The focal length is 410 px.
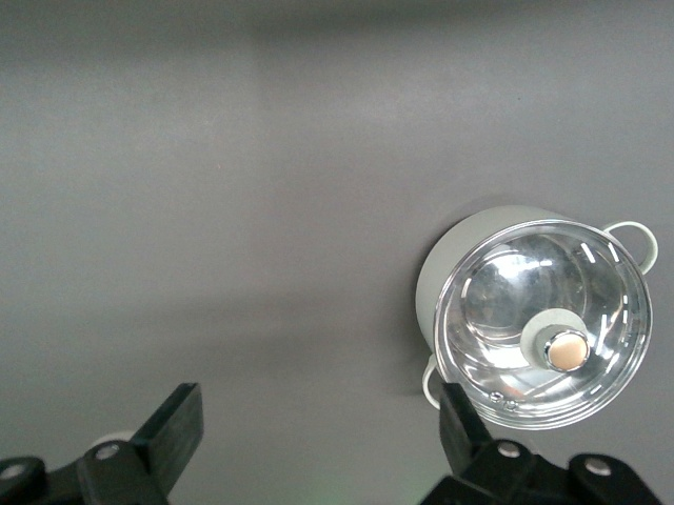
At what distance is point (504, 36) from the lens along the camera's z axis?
51.1 cm

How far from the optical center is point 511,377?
46.5 centimetres

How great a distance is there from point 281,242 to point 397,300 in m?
0.18

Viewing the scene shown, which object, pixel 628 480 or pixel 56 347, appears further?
pixel 56 347

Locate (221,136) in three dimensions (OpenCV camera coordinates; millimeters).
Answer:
(-157, -157, 540)

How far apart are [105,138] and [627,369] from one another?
0.71 metres

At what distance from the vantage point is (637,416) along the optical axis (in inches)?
24.23

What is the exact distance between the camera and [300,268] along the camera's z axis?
0.58 m

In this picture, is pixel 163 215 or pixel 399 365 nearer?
pixel 163 215

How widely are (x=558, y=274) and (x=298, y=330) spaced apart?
1.186 feet

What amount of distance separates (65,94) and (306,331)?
45.6cm

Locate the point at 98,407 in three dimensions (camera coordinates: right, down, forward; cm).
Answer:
(-37.3, 23.8, 62.4)

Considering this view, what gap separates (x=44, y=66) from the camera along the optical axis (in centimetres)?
52.6

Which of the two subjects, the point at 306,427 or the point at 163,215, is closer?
the point at 163,215

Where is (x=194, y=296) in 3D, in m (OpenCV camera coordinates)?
(-0.209, 0.061, 0.586)

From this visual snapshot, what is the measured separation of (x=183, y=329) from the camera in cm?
59.6

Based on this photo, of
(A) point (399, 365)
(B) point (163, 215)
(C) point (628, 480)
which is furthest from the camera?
(A) point (399, 365)

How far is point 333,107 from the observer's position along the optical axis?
0.53 meters

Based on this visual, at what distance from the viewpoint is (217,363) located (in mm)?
606

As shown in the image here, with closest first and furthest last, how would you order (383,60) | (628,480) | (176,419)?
(628,480) < (176,419) < (383,60)

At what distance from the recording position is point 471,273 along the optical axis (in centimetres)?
53.4

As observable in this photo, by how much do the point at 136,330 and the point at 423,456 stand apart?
479 mm

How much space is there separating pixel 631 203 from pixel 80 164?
75.3 cm
